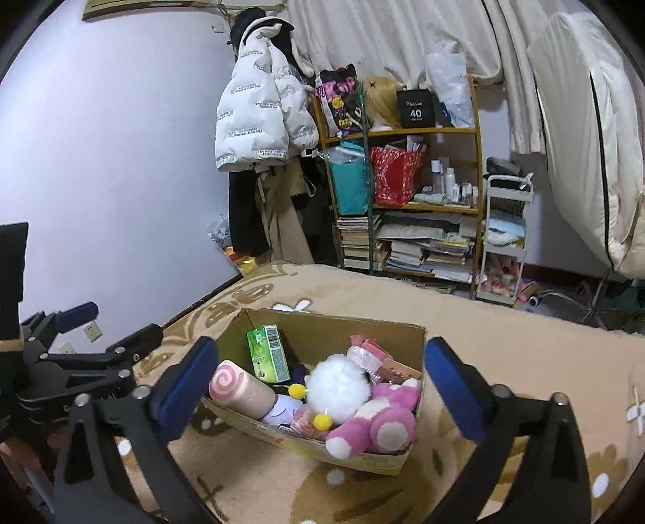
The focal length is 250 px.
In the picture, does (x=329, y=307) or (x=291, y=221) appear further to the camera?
(x=291, y=221)

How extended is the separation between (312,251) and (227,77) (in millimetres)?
1220

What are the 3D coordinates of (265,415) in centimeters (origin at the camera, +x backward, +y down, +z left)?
(-24.4, 17.0, 6.4)

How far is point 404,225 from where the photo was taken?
3.609ft

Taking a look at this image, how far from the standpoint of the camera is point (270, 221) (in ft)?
4.019

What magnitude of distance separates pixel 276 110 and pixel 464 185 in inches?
33.09

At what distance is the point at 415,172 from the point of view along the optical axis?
954 millimetres

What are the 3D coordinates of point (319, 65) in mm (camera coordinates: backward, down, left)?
(-991, -1060, 11)

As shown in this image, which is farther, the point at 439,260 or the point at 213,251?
the point at 213,251

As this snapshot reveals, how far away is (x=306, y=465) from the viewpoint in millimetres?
227

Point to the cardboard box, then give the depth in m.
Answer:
(397, 464), 0.156 m

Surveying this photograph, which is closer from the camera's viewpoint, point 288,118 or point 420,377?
point 420,377

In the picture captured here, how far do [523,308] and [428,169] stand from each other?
770 mm

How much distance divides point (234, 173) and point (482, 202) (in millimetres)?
1099

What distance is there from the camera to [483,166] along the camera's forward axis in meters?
0.743

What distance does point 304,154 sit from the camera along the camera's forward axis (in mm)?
1022

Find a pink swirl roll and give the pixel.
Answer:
(242,393)

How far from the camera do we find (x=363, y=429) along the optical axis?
15.2 centimetres

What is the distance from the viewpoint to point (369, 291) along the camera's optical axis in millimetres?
521
